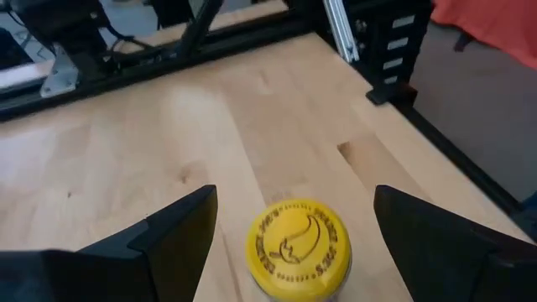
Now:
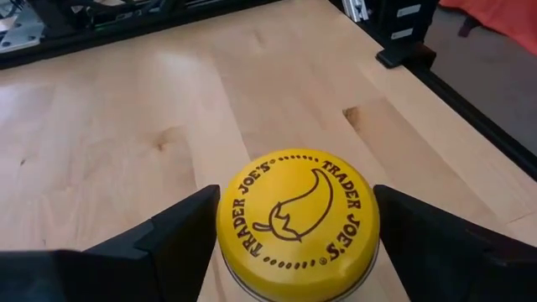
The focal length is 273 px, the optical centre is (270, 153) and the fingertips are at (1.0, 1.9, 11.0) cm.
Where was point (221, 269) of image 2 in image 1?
[239, 280]
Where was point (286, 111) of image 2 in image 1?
[289, 146]
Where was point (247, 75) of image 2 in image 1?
[256, 114]
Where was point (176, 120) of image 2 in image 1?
[196, 154]
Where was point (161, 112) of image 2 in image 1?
[182, 147]
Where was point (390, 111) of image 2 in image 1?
[378, 146]
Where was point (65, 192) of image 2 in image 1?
[108, 220]
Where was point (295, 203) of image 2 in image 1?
[296, 239]
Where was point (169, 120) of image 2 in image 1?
[189, 154]
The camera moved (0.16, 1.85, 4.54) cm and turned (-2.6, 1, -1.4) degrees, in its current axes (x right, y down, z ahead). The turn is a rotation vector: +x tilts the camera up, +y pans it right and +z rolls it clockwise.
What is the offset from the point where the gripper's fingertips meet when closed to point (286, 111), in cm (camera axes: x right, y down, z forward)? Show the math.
Match in image 1: (289, 146)
Lens distortion: small
With the camera's turn undone = (289, 146) rotated by (2.6, -1, 1.4) degrees = (285, 134)
Parallax in y = 134 - 111 = 23 px
Pixels from centre = 134 - 153 = -19 px
Depth = (focal length * move down - pixels from centre * move ahead) / parallax = (273 * 1.85 - (-19) * 4.54) / 23 = (505.05 - (-86.26)) / 23 = 591.31 / 23 = 25.7 cm
Right of the camera = (x - centre x) * depth / focal length = (286 - 270) * 25.7 / 273 = 1.5 cm
Down from the camera = (y - centre y) * depth / focal length = (111 - 153) * 25.7 / 273 = -4.0 cm
Offset = (right, down, depth) - fingertips = (1.5, -4.0, 25.7) - (1.0, 1.9, 11.0) = (0.5, -5.9, 14.7) cm
Is that point where the fingertips would close? no
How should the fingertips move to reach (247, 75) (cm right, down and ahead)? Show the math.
Match in image 1: (256, 114)
Lens distortion: small
With the camera's turn undone = (256, 114) rotated by (2.6, -1, 1.4) degrees = (252, 101)
Parallax in y = 101 - 75 = 26 px
Pixels from centre = 101 - 153 = -52 px
Depth = (focal length * move down - pixels from centre * move ahead) / parallax = (273 * 1.85 - (-52) * 4.54) / 26 = (505.05 - (-236.08)) / 26 = 741.13 / 26 = 28.5 cm
Right of the camera = (x - centre x) * depth / focal length = (247 - 270) * 28.5 / 273 = -2.4 cm
Down from the camera = (y - centre y) * depth / focal length = (75 - 153) * 28.5 / 273 = -8.1 cm
Offset = (right, down, depth) - fingertips = (-2.4, -8.1, 28.5) - (1.0, 1.9, 11.0) = (-3.4, -10.0, 17.5) cm
Is that point where the fingertips would close? no
